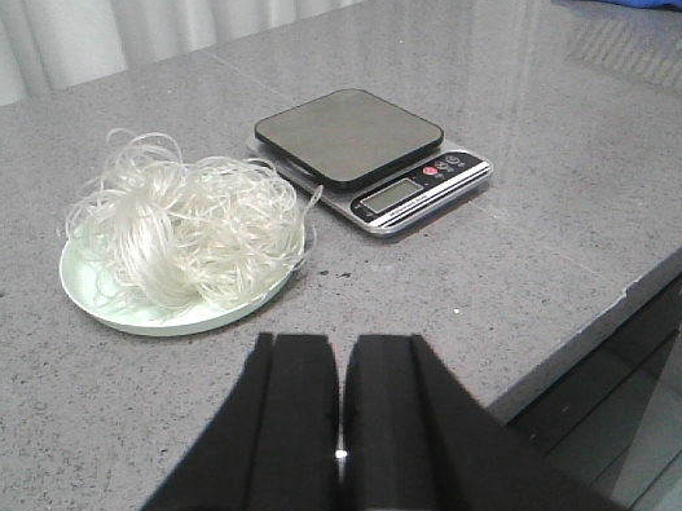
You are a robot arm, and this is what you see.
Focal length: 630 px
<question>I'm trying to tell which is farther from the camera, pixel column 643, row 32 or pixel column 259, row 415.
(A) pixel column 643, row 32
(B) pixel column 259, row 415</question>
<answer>A</answer>
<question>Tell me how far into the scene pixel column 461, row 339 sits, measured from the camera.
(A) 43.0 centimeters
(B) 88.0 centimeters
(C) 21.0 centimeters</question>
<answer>A</answer>
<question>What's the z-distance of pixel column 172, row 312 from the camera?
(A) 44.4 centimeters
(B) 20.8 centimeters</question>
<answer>A</answer>
